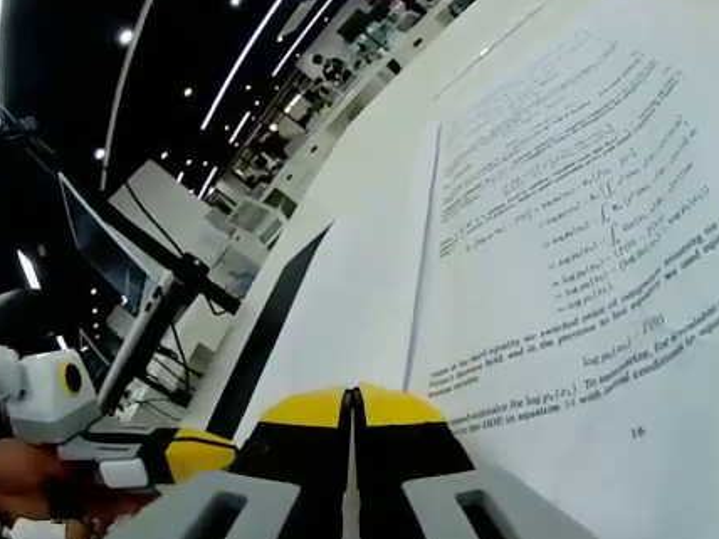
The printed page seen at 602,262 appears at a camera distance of 8 cm.
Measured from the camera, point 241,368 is 35 cm away.
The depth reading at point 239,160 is 509 cm.
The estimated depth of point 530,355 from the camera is 9 cm.
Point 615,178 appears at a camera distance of 9 cm.
